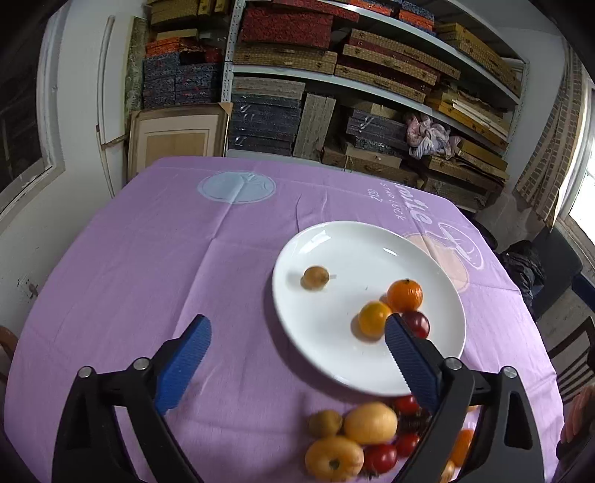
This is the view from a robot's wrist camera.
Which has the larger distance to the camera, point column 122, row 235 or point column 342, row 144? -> point column 342, row 144
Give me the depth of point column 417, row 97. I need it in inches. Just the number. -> 36.6
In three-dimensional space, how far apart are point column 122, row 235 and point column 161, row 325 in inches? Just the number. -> 7.8
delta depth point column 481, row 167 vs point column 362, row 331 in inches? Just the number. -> 31.4
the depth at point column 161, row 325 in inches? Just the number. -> 8.2
